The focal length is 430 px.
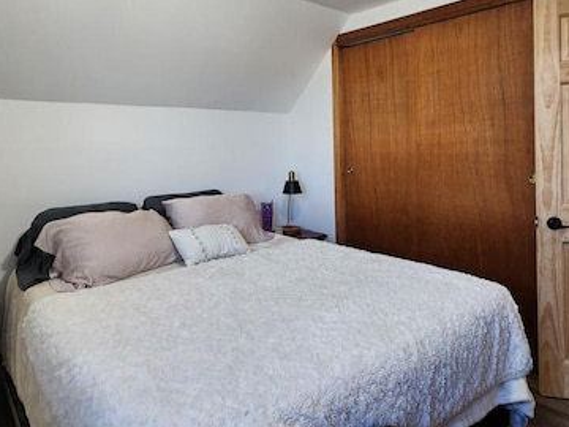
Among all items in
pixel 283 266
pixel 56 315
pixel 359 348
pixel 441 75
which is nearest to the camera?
pixel 359 348

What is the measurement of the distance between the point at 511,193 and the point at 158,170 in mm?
2403

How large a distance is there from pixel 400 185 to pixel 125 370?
2388mm

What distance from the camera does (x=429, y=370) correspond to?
1.47 meters

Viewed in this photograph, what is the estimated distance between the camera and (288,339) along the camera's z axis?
150 centimetres

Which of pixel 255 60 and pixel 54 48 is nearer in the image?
pixel 54 48

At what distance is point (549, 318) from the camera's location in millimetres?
2366

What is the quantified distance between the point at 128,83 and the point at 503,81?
7.96 feet

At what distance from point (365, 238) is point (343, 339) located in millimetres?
2112

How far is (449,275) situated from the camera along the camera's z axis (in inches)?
80.2

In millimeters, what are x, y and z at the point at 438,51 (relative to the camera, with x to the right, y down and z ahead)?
(1068, -1123, 2799)

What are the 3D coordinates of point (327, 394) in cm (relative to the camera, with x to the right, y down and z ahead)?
(12, 48, 124)

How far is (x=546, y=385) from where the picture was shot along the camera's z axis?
2.41m

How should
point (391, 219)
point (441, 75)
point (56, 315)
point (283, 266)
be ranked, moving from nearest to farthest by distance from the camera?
1. point (56, 315)
2. point (283, 266)
3. point (441, 75)
4. point (391, 219)

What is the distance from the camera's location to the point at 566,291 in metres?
2.32

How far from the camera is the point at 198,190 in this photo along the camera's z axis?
3.38 metres

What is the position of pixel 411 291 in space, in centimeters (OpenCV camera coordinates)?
(54, 32, 186)

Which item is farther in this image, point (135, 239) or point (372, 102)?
point (372, 102)

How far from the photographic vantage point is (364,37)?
3198 mm

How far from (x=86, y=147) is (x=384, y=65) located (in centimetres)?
221

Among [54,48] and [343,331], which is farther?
[54,48]

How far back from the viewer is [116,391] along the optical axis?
1.25 meters

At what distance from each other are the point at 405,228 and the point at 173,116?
6.39 feet
